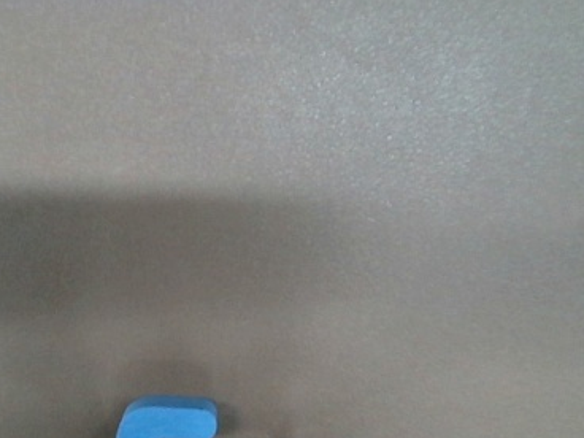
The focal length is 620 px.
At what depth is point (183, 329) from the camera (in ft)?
0.477

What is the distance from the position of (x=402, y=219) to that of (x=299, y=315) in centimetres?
3.3

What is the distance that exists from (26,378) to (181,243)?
51mm

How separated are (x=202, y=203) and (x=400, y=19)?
62mm

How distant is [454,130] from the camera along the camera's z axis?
148 mm

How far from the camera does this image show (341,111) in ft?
0.477

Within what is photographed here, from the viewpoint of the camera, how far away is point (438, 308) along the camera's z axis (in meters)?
0.151

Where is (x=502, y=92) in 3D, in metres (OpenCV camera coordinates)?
(0.048, -0.029, 0.149)

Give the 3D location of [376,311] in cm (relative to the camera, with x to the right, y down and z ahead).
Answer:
(2.0, 2.3, 15.0)

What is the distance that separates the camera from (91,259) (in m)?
0.142

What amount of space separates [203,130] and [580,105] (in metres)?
0.088

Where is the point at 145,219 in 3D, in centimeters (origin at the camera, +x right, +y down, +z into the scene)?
(-3.5, 0.0, 14.2)

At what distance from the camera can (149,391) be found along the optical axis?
0.479ft

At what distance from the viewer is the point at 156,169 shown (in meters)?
0.142

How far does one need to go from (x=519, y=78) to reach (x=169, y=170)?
0.275 feet

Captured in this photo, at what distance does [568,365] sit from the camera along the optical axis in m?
0.156

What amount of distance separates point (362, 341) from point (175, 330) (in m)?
0.045

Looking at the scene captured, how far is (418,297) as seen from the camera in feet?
0.494
